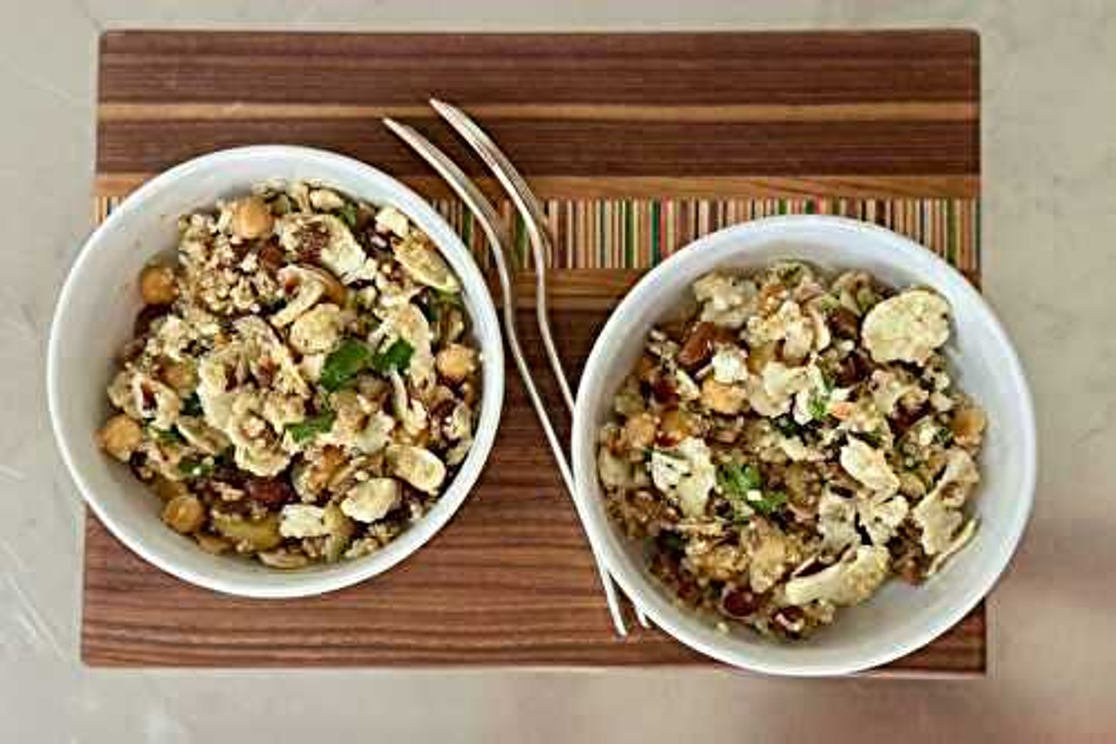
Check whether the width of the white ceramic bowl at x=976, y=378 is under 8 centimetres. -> No.
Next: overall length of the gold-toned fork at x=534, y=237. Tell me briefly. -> About 19.7 centimetres, I think.
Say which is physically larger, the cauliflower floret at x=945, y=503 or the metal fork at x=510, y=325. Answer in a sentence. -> The metal fork wins.
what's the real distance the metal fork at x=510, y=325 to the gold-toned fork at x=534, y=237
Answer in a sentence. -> I'd say 3.2 centimetres.
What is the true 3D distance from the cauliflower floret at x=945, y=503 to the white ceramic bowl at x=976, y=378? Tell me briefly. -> Looks like 4.4 centimetres.
